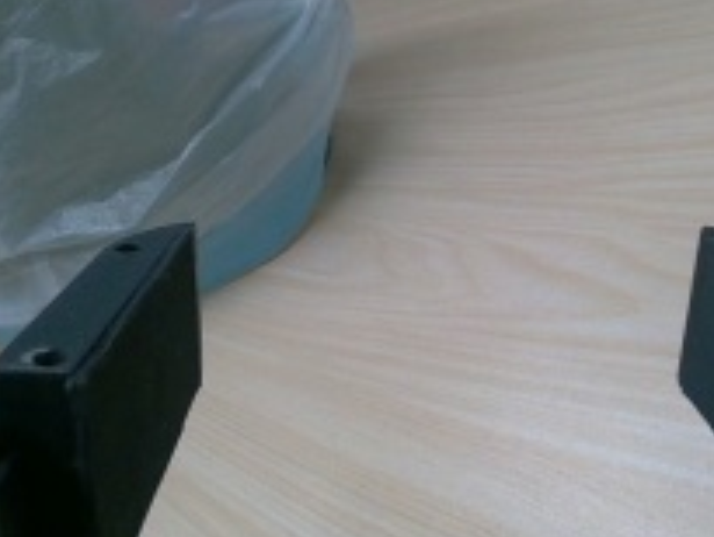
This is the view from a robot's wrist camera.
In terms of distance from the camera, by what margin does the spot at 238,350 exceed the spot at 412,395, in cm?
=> around 6.9 cm
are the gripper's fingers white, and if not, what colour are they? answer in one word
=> black
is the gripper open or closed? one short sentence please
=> the gripper is open.
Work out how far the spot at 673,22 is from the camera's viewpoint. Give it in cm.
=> around 34.8 cm
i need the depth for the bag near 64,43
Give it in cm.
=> around 28.8 cm
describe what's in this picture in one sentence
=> a pair of black gripper fingers over a light wood-grain surface, with a blue-green container covered by a clear plastic bag at the upper left.
